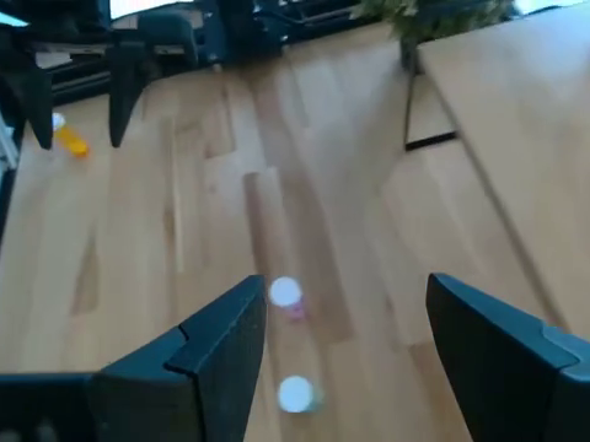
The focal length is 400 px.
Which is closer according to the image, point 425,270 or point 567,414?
point 567,414

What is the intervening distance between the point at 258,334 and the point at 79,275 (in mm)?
453

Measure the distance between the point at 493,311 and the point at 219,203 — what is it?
0.435 m

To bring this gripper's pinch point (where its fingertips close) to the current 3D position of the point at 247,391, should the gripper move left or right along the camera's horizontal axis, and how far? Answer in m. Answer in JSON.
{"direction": "left", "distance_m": 0.027}

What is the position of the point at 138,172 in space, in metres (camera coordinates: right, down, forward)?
(-0.207, -0.064, 0.538)

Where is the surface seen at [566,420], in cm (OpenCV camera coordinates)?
(3.9, 2.8, 5.4)

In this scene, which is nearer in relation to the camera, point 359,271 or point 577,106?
point 577,106

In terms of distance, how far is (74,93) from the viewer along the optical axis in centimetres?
62.5

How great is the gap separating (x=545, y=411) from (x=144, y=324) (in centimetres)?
43.1

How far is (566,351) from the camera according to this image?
6.1 centimetres

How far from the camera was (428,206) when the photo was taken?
0.441 metres

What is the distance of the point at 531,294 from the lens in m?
0.377

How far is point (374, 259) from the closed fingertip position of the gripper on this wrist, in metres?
0.321

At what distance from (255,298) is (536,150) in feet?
0.907

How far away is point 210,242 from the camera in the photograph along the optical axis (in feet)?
1.530

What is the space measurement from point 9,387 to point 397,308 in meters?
0.386

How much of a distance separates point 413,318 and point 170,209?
31.4 centimetres

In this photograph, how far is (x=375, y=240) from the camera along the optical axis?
1.418 feet

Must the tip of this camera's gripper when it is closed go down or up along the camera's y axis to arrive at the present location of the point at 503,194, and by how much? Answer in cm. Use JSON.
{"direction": "up", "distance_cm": 3.7}

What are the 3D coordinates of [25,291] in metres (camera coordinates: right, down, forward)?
(-0.315, 0.083, 0.477)

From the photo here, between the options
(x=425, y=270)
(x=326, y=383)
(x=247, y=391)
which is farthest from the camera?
(x=425, y=270)

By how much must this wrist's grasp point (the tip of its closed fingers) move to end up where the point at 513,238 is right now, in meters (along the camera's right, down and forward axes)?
(0.131, -0.007, 0.151)

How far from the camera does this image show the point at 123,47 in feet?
1.033

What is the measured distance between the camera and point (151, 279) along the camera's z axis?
456 millimetres

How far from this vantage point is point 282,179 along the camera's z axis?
49.2cm

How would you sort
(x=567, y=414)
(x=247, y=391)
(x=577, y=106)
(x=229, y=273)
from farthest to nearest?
(x=229, y=273)
(x=577, y=106)
(x=247, y=391)
(x=567, y=414)
